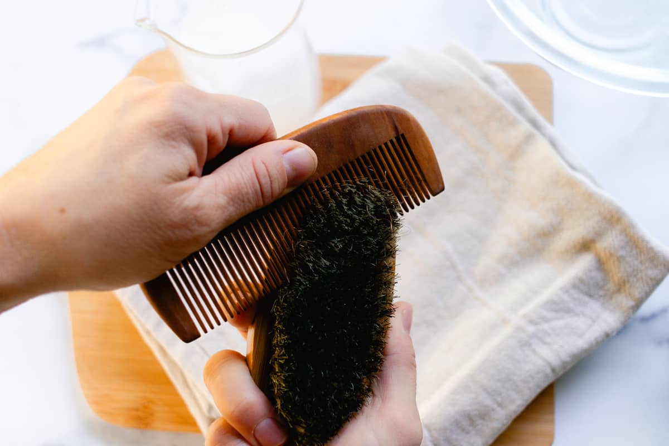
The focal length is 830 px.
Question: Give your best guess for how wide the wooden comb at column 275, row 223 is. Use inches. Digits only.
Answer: 1.6

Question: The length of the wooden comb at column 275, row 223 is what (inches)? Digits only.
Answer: 5.5

